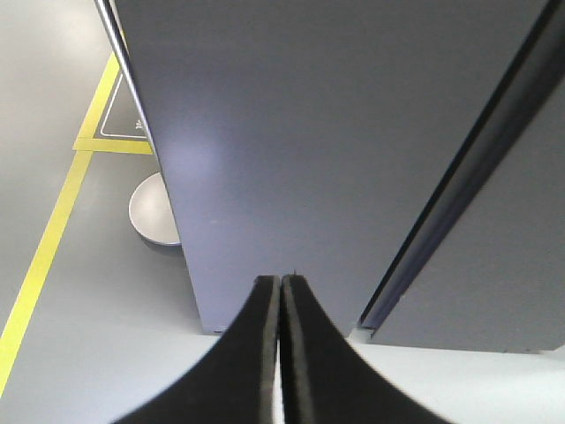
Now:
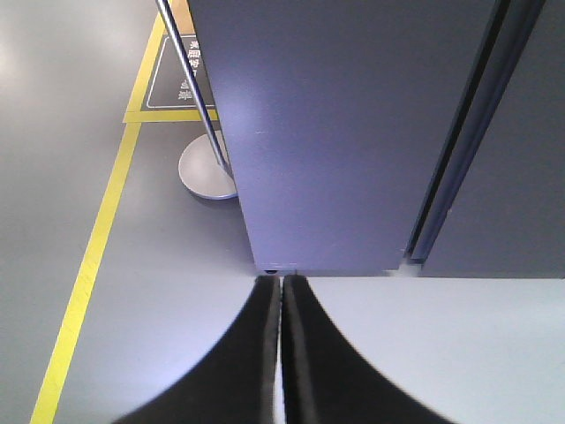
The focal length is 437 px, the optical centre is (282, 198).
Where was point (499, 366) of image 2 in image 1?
out of view
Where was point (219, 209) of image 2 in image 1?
[169, 257]
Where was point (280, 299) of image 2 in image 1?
on the gripper
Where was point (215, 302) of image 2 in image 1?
[157, 361]
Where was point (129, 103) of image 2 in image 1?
[81, 128]
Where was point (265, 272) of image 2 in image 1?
[212, 330]
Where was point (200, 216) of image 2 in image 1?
[148, 263]
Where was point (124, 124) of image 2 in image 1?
[74, 152]
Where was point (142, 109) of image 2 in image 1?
[95, 136]
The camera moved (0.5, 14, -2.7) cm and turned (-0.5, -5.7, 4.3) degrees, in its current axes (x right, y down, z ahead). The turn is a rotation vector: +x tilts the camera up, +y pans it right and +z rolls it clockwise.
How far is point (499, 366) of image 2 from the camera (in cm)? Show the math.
Match in image 1: out of view, so can't triangulate
Estimated depth ~ 100.4 cm
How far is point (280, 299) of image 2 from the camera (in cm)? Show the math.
Match in image 1: it moves with the camera, so can't triangulate
Estimated depth ~ 10.1 cm
